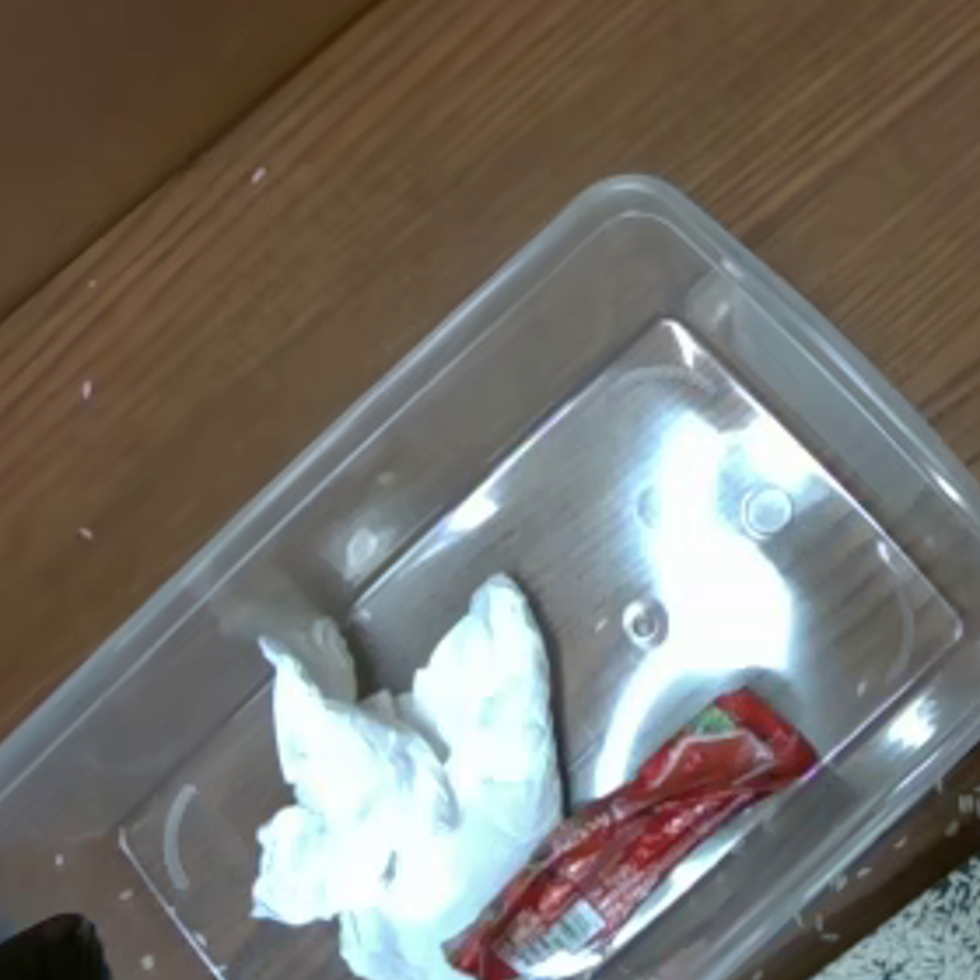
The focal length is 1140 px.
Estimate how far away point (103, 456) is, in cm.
45.0
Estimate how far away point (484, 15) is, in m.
0.447
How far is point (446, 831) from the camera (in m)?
0.386
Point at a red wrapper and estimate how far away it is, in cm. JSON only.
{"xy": [736, 757], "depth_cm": 38.7}
